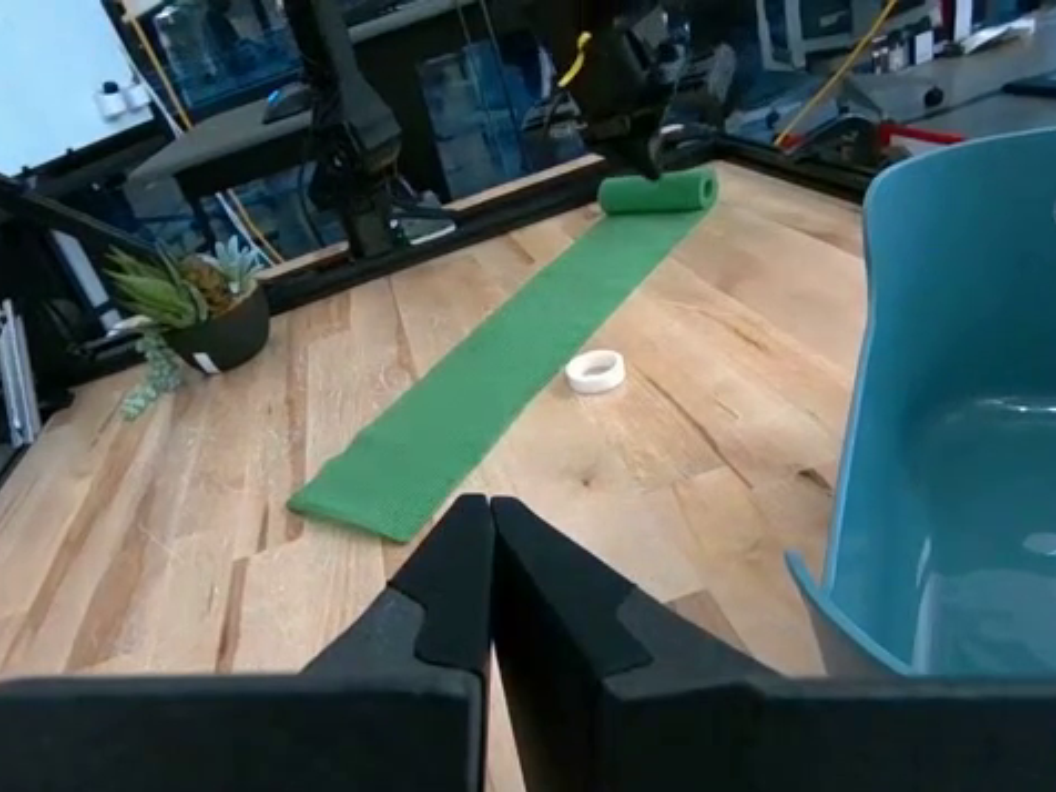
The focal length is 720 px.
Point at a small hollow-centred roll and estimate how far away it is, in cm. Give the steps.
Pixel: (684, 191)
Edges: (600, 199), (714, 187)
Size in pixels = sqrt((714 - 600)^2 + (199 - 187)^2) = 115 px
Real size ≈ 10.4 cm
Depth = focal length * real size / size in pixels = 720 * 10.4 / 115 = 65.1 cm
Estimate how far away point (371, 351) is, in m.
0.592
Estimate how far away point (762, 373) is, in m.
0.397
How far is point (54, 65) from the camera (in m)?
2.930
